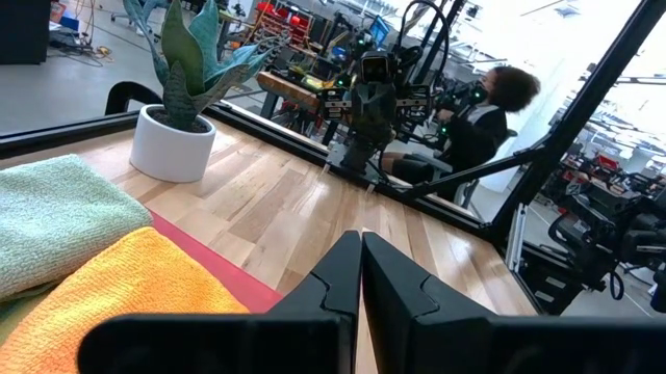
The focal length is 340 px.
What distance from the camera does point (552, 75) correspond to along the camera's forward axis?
4.247 m

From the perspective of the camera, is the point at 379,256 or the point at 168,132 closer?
the point at 379,256

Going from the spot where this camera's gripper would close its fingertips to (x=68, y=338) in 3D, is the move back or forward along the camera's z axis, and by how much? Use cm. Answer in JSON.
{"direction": "forward", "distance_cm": 5.3}

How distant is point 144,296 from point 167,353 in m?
0.194

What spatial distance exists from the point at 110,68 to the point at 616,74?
4.544m

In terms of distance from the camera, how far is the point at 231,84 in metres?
0.459

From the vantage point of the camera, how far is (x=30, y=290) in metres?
0.193

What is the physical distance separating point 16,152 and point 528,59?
5.154 metres

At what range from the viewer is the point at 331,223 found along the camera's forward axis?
0.551 metres

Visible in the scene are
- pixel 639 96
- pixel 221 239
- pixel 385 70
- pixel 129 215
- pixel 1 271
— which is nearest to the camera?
pixel 1 271

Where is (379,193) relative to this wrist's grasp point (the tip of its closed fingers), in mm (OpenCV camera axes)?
(91, -12, 675)

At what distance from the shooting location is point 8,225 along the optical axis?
19.4 cm

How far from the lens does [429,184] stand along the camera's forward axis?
30.19 inches

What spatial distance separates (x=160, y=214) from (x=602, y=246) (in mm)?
923

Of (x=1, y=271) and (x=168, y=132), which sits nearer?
(x=1, y=271)

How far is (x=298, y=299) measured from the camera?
0.063 m

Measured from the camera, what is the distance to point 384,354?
0.076m

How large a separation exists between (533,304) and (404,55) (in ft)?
1.652

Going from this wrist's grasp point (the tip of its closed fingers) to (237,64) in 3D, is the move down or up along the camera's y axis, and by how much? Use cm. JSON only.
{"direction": "up", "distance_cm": 18.4}

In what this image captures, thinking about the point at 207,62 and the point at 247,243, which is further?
the point at 207,62

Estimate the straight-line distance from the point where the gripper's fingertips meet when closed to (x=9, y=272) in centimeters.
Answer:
19.3

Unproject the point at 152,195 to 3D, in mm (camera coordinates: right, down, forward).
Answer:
(-229, 7, 418)

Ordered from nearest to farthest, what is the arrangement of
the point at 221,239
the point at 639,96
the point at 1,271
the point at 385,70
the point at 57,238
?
1. the point at 1,271
2. the point at 57,238
3. the point at 221,239
4. the point at 385,70
5. the point at 639,96

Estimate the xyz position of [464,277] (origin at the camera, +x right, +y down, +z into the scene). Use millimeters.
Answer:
(220, 149, 573)

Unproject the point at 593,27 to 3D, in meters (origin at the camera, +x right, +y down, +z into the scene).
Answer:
(3.075, -1.949, 3.973)

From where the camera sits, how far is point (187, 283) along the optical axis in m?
0.222

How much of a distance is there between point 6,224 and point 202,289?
0.116 m
